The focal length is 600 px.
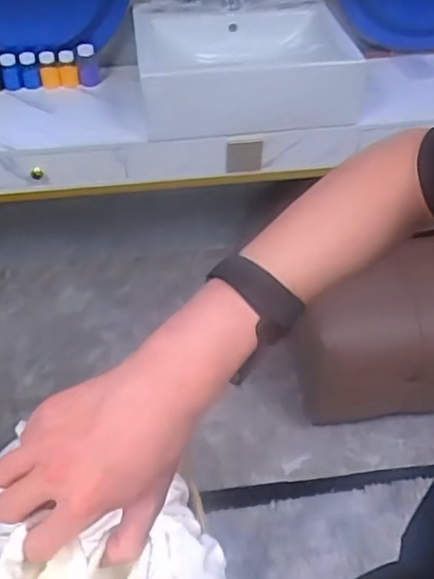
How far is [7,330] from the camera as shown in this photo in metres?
2.136

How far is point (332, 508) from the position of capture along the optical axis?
5.226 feet

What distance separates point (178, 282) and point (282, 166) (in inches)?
29.83

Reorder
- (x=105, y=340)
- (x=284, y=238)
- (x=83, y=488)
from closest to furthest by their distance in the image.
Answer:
(x=83, y=488), (x=284, y=238), (x=105, y=340)

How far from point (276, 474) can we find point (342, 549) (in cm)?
26.7

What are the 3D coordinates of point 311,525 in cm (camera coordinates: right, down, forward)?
(24.0, 59.8, 156.4)

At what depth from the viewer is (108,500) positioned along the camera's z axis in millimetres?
362

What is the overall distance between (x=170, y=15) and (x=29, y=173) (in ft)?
1.829

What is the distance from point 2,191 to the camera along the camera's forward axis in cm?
146.1

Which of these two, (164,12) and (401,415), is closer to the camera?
(164,12)

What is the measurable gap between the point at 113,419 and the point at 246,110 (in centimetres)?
112.8

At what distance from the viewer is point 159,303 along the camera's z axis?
2111 mm

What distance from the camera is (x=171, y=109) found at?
1385 mm

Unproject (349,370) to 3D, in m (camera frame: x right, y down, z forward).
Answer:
(0.362, 0.218, 1.648)

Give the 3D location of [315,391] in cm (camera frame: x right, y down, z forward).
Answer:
(27.5, 28.3, 168.7)

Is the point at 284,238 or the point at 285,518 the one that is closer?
the point at 284,238

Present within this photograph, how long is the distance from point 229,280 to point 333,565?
4.342 ft

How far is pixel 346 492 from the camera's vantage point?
162.0cm

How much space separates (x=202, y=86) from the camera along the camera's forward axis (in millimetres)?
1333

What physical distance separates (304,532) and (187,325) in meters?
1.319

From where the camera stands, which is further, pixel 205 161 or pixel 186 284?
pixel 186 284

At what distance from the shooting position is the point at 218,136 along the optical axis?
4.651 feet

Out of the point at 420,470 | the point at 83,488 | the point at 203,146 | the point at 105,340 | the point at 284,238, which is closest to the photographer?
the point at 83,488
